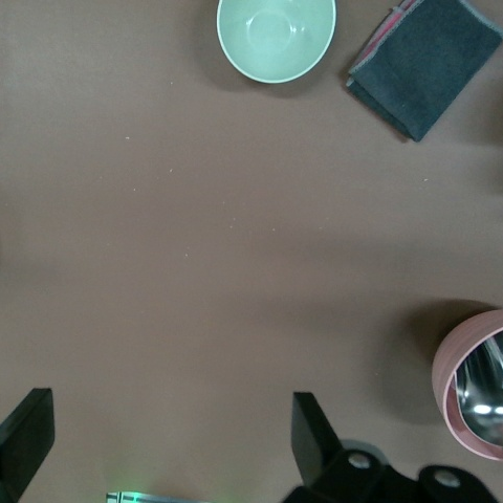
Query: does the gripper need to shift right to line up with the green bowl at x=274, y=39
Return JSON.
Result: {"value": true}
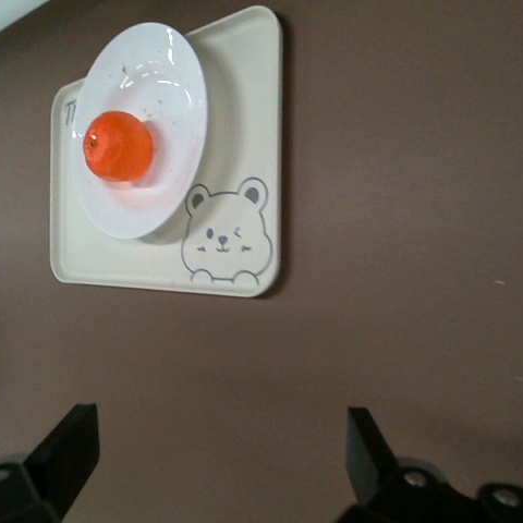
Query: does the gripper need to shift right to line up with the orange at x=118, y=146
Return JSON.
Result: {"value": false}
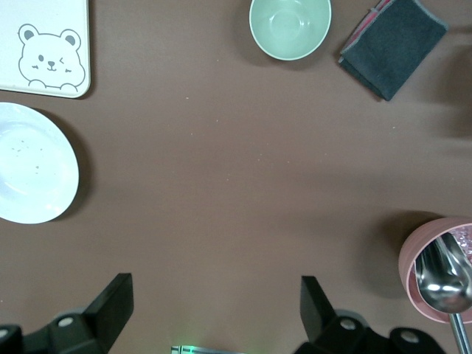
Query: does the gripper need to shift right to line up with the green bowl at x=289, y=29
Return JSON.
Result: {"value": true}
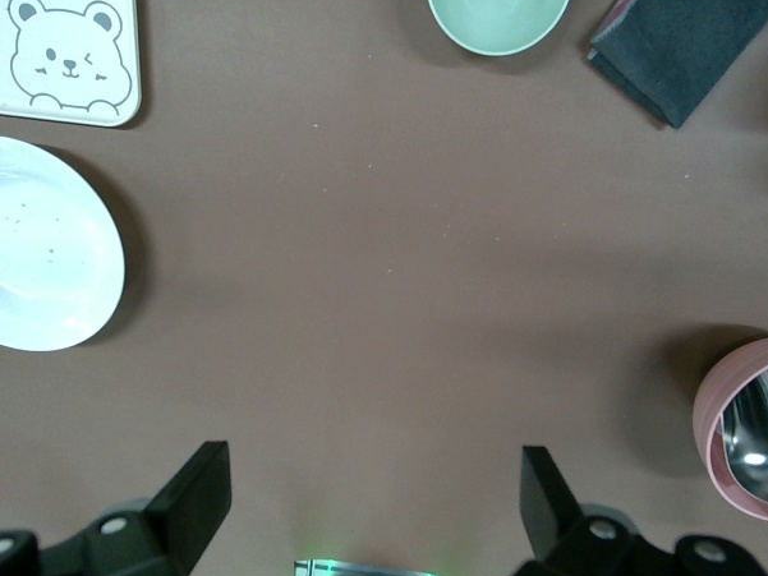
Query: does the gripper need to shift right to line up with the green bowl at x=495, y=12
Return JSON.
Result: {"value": true}
